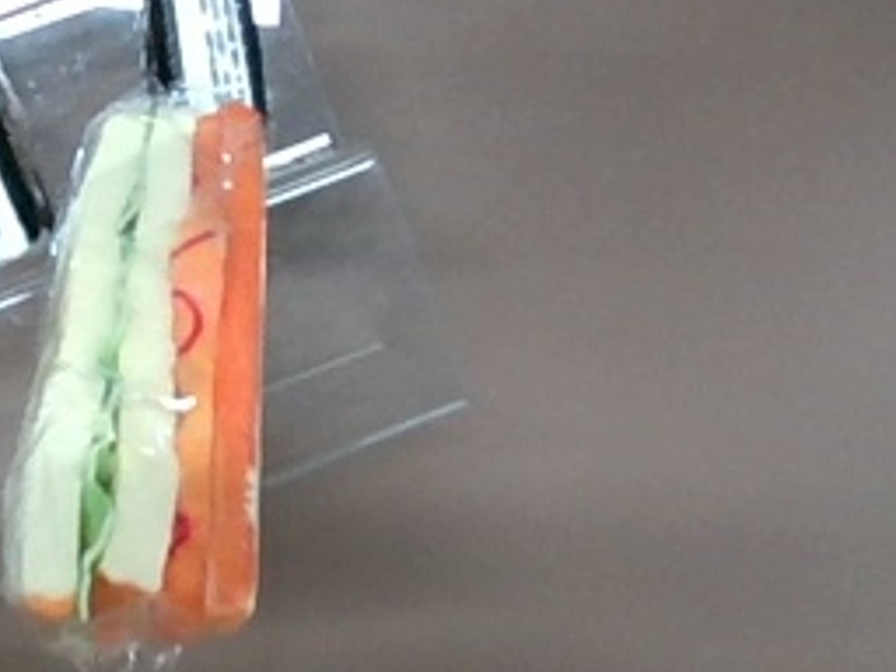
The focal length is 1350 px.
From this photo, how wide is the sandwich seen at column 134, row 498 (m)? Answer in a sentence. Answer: The physical width of the sandwich seen at column 134, row 498 comes out to 0.050 metres.
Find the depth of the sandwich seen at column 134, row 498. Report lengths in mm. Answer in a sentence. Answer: From where the picture was taken, the sandwich seen at column 134, row 498 is about 278 millimetres away.
